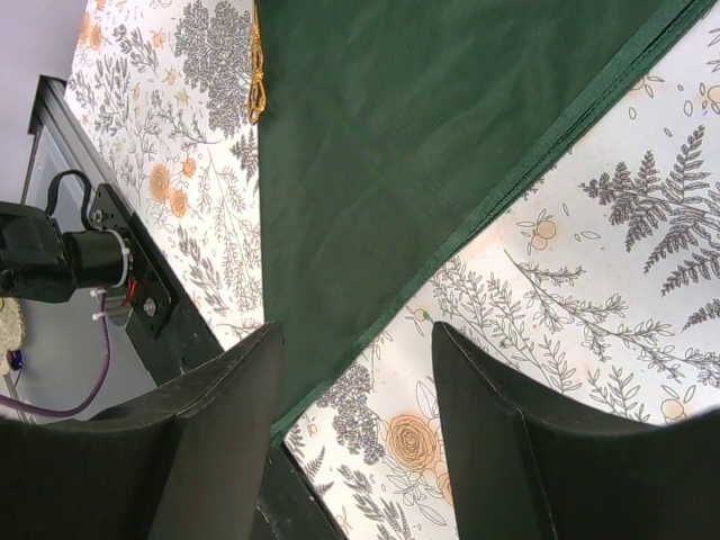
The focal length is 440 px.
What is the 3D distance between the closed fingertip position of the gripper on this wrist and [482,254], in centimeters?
13.7

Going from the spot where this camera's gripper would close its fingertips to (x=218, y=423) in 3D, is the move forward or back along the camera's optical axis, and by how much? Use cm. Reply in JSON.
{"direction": "back", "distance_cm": 6.6}

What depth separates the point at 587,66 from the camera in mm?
219

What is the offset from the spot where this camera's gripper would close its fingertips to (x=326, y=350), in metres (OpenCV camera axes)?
(-0.024, 0.038, 0.186)

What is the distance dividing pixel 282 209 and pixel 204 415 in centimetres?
28.8

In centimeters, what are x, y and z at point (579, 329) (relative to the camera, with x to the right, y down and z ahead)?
(11.6, 2.9, 23.2)

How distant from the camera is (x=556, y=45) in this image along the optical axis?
22.6 centimetres

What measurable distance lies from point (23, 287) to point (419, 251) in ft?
1.182

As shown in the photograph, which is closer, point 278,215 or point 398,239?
point 398,239

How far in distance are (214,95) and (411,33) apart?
203mm

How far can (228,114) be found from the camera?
0.385m

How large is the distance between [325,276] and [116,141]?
0.349 metres

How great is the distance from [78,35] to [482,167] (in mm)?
571

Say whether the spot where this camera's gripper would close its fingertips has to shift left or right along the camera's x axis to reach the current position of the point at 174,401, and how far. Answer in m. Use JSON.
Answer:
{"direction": "left", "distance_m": 0.033}

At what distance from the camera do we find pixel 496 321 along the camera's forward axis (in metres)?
0.258

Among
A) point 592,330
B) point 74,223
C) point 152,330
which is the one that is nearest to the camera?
point 592,330

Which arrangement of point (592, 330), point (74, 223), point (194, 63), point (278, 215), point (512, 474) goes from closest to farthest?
point (512, 474) < point (592, 330) < point (278, 215) < point (194, 63) < point (74, 223)

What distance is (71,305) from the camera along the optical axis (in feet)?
2.044

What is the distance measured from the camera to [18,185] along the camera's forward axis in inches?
27.29

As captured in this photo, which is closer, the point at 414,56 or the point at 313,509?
the point at 414,56

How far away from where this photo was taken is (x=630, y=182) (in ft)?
0.699

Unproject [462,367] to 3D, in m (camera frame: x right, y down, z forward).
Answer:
(0.024, 0.022, 0.103)

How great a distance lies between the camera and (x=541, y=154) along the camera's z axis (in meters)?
0.234

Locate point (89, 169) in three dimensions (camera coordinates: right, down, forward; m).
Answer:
(-0.343, -0.134, 0.555)

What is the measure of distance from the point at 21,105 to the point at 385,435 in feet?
2.223

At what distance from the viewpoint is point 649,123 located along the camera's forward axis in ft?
0.677

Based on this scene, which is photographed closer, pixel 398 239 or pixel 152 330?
pixel 398 239
